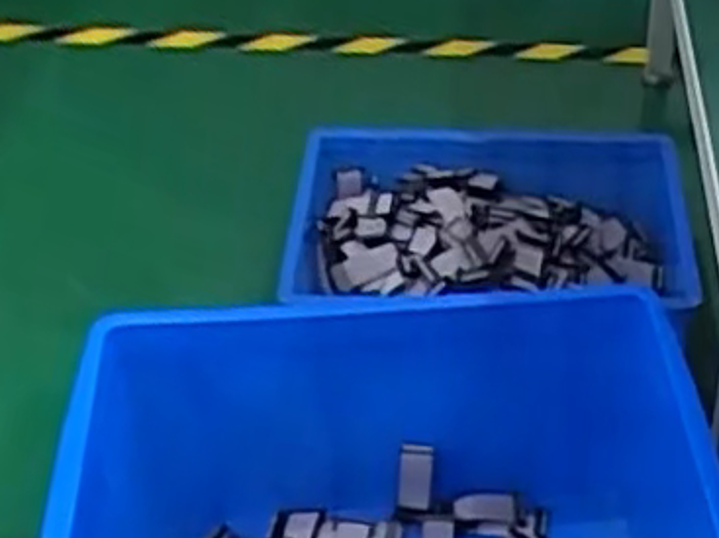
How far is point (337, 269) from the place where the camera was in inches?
65.63

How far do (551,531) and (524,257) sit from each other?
371 millimetres

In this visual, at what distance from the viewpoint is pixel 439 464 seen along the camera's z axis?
1.426 meters

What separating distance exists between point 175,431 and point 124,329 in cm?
12.8

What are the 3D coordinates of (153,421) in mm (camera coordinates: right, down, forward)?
(-204, 157, 1351)

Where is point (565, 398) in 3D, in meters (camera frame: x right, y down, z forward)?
(0.216, 0.135, 1.320)

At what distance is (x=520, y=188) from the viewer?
175.6cm

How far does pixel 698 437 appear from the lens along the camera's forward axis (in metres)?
1.257

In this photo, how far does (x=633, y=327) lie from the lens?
4.057 ft

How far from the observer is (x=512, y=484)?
4.694 feet

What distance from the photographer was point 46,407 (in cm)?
185.2

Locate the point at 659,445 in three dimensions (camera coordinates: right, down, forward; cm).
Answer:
(31.2, 18.3, 130.2)

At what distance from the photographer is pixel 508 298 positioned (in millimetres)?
1289

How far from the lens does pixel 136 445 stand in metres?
1.354

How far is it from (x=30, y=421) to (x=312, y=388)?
2.140 ft

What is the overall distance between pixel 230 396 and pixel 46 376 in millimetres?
586
